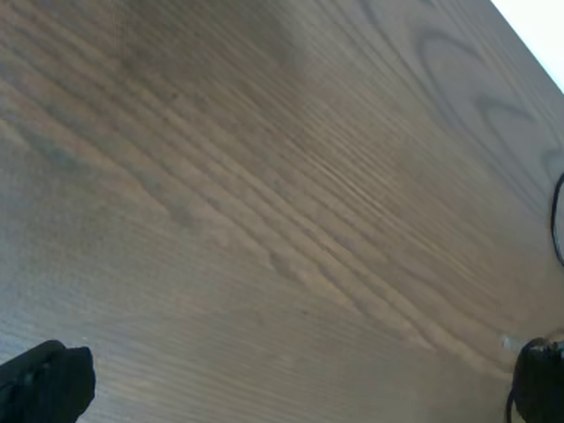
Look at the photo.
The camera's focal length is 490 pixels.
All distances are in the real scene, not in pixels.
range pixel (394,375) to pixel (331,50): 28.1 cm
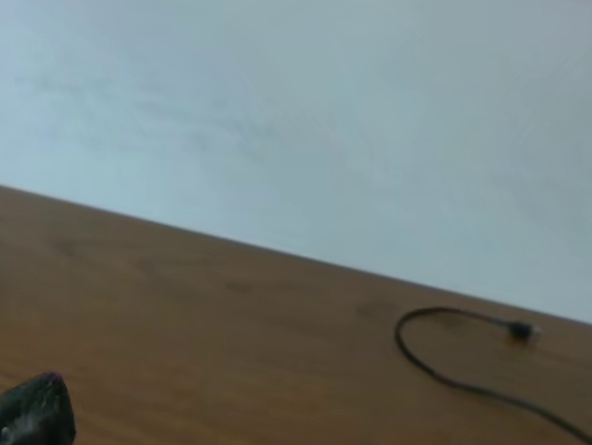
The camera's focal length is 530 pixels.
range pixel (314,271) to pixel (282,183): 11.1 cm
